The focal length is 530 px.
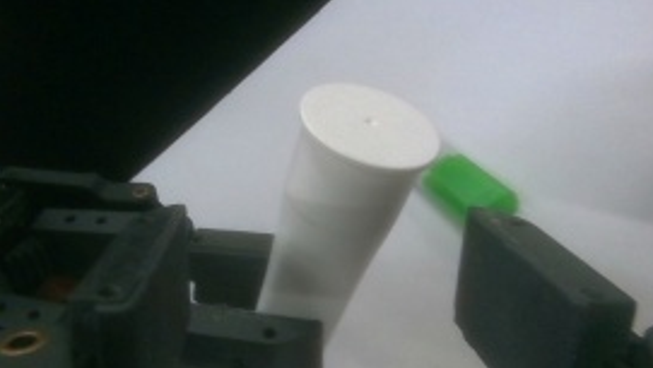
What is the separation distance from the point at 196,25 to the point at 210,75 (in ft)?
0.397

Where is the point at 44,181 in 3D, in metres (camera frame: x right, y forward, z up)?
(-0.089, 0.158, 0.001)

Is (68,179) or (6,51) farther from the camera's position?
(6,51)

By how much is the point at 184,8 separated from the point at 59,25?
280mm

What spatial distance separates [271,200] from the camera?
32.5 cm

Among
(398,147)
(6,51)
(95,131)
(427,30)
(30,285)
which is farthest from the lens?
(95,131)

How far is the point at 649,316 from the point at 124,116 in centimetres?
115.6

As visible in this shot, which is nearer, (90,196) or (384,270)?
(90,196)

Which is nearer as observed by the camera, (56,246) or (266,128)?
(56,246)

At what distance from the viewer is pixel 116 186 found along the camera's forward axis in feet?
0.535

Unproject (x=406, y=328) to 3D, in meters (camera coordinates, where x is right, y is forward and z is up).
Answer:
(0.032, 0.213, -0.058)

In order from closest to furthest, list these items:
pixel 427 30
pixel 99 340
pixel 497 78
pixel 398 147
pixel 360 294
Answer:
1. pixel 99 340
2. pixel 398 147
3. pixel 360 294
4. pixel 497 78
5. pixel 427 30

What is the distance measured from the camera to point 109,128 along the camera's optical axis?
1.154 m

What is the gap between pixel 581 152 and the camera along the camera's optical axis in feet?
0.782

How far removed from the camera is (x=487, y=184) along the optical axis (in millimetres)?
232

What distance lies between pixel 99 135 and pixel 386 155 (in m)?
1.181

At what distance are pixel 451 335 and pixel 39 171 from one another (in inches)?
6.24

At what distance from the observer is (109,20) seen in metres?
1.108

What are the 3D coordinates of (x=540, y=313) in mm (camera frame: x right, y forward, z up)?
(31, 78, -19)

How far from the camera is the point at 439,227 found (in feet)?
0.801

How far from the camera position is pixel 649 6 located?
291 mm

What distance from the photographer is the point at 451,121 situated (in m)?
0.298

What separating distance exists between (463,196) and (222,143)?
23.7 centimetres
